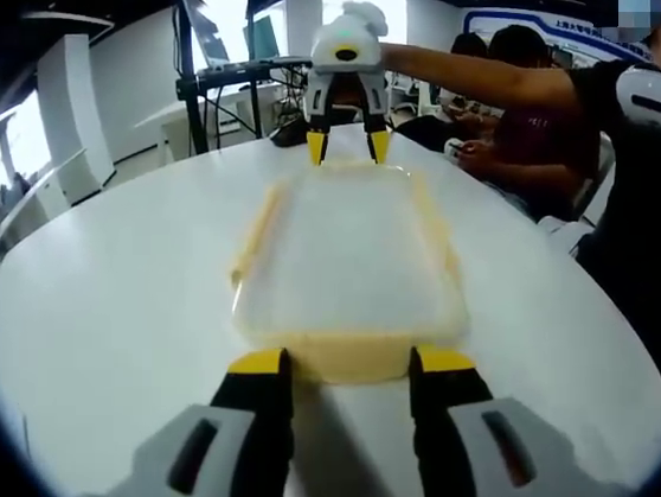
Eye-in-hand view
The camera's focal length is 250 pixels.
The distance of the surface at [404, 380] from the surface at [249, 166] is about 31.0 cm.
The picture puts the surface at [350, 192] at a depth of 24.7 cm.
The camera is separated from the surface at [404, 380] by 11.3 cm.
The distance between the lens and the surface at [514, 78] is 23.8 cm.
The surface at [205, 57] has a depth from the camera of 31.6 cm.
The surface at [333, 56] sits 20.6 cm from the camera.
